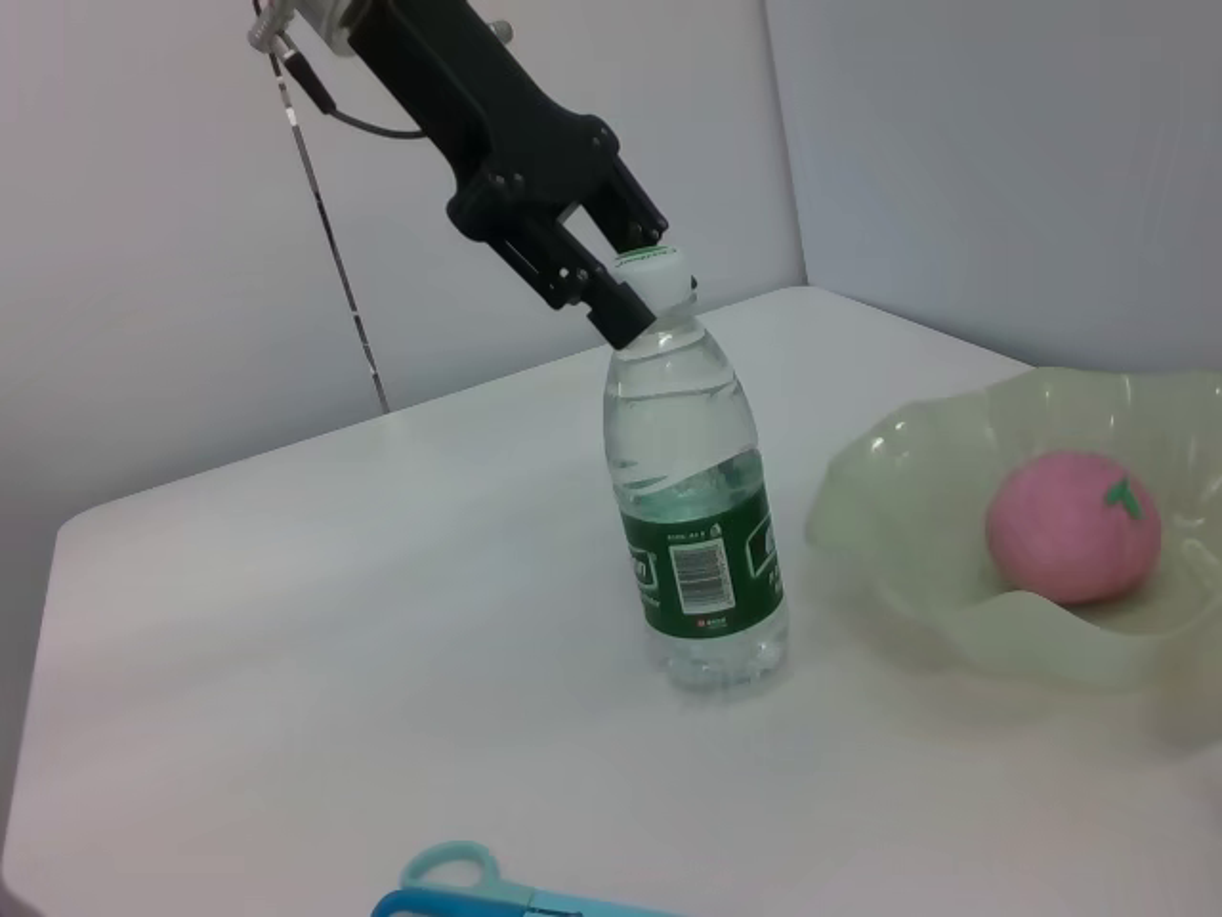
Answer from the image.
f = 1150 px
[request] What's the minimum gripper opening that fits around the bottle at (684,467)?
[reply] 5.7 centimeters
